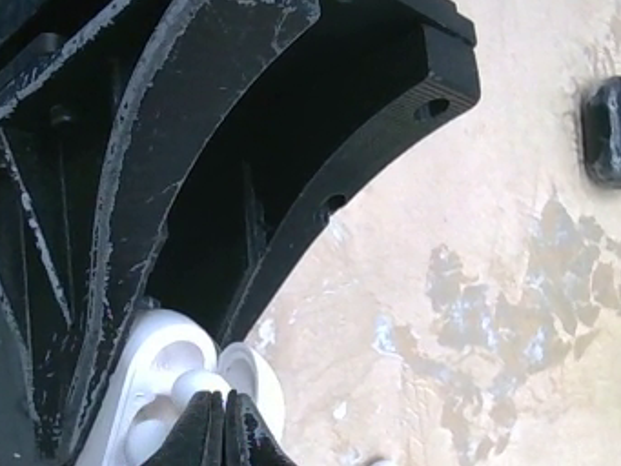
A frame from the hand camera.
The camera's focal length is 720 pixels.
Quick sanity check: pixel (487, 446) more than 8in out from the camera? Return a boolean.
true
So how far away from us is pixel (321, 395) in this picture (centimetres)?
38.3cm
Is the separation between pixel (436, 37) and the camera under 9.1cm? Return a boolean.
false
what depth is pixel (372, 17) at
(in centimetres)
14.4cm
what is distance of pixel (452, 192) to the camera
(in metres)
0.429m
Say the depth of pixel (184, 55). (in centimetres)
11.7cm
